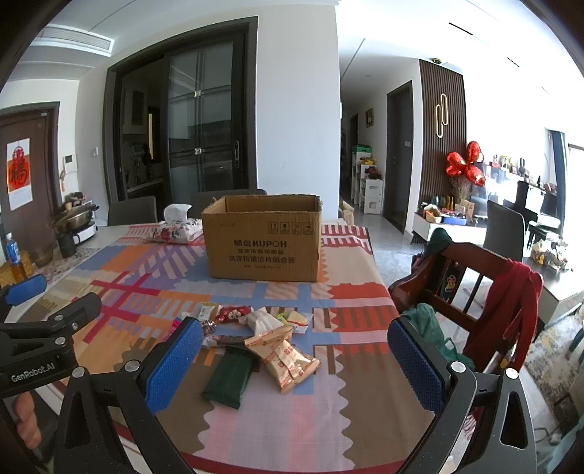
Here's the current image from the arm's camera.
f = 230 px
> Is the width of the brown cardboard box at pixel [256, 237] above 4 in?
yes
